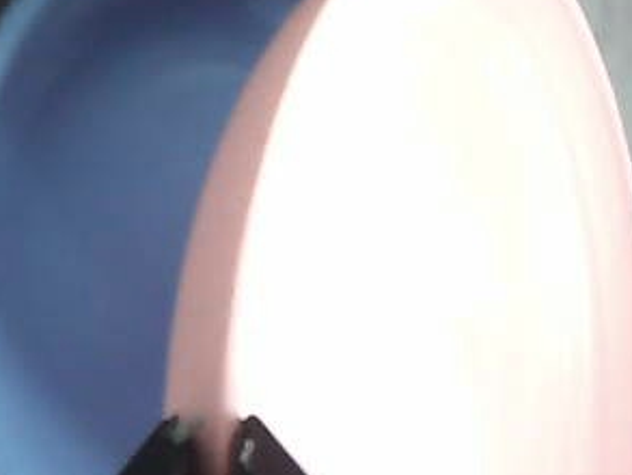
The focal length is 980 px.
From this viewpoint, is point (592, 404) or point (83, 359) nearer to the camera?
point (83, 359)

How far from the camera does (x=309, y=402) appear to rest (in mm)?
177

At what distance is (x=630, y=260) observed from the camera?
0.910 ft

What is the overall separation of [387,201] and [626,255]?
0.316 feet

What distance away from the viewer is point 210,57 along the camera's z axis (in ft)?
0.886

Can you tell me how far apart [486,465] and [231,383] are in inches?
5.56

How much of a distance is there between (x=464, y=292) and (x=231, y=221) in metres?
0.126

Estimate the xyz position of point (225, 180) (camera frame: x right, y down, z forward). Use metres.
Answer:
(-0.012, -0.008, 0.130)

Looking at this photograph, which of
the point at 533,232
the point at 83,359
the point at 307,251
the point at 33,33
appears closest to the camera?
the point at 307,251

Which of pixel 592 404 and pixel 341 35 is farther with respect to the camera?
pixel 592 404

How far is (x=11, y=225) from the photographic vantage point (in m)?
0.221

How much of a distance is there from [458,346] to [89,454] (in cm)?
9.1

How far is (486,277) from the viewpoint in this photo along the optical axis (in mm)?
246

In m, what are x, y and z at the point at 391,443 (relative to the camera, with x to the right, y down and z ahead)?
(0.015, 0.043, 0.206)

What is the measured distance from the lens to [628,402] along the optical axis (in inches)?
11.00

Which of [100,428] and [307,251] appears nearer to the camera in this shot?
[307,251]

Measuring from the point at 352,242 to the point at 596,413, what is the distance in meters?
0.114

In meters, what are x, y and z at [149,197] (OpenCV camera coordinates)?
(-0.044, -0.010, 0.254)

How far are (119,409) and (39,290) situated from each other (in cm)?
3.7

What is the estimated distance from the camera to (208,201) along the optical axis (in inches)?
5.10

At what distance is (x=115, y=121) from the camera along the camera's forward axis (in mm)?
246

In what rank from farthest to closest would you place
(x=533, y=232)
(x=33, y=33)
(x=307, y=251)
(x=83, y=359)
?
(x=533, y=232) → (x=83, y=359) → (x=33, y=33) → (x=307, y=251)

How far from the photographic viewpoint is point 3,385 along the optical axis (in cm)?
21.4
